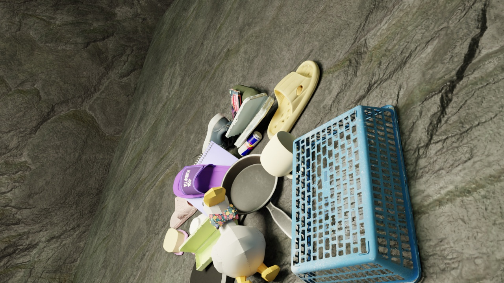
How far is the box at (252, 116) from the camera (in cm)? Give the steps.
Opposite edges: (270, 96), (234, 144)
True span across the line of sight ≈ 19.2 cm
Span in pixels = √((270 - 234)² + (144 - 96)²) = 60 px
Focal length ≈ 360 px
Distance from the camera = focal length × true span / span in pixels = 360 × 19.2 / 60 = 115.2 cm
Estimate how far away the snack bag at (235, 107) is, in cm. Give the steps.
Opposite edges: (229, 89), (233, 121)
True span across the line of sight ≈ 11.1 cm
Span in pixels = √((233 - 229)² + (121 - 89)²) = 32 px
Distance from the camera = focal length × true span / span in pixels = 360 × 11.1 / 32 = 124.9 cm
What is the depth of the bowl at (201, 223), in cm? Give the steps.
Opposite edges: (189, 229), (208, 217)
True span across the line of sight ≈ 7.7 cm
Span in pixels = √((208 - 189)² + (229 - 217)²) = 22 px
Distance from the camera = focal length × true span / span in pixels = 360 × 7.7 / 22 = 126.0 cm
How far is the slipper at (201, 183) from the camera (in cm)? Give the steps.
Opposite edges: (174, 193), (229, 166)
True span across the line of sight ≈ 19.3 cm
Span in pixels = √((229 - 174)² + (193 - 166)²) = 61 px
Distance from the camera = focal length × true span / span in pixels = 360 × 19.3 / 61 = 113.9 cm
